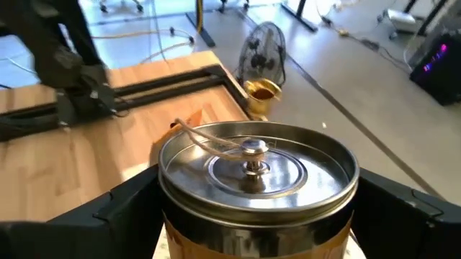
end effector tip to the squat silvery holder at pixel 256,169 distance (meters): 0.021
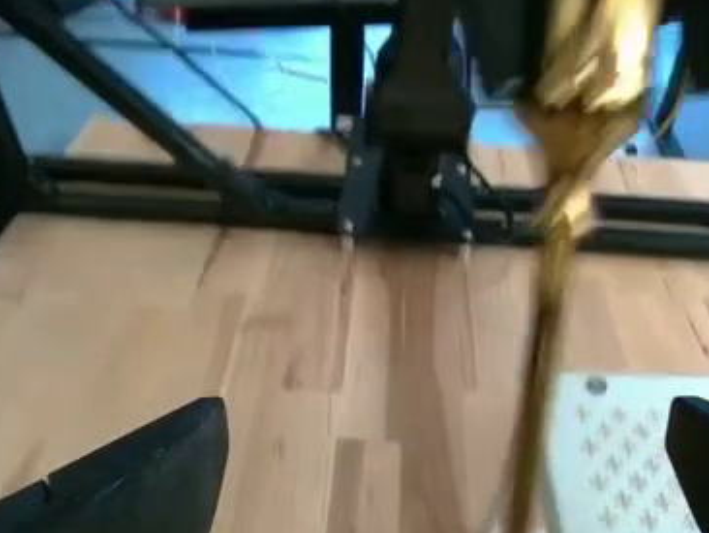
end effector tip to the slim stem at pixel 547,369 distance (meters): 0.017
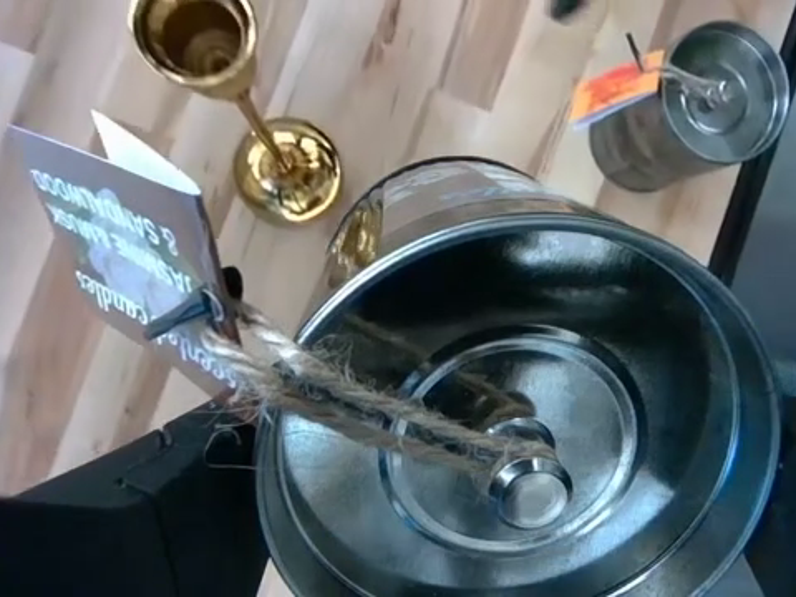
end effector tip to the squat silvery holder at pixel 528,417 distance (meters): 0.034
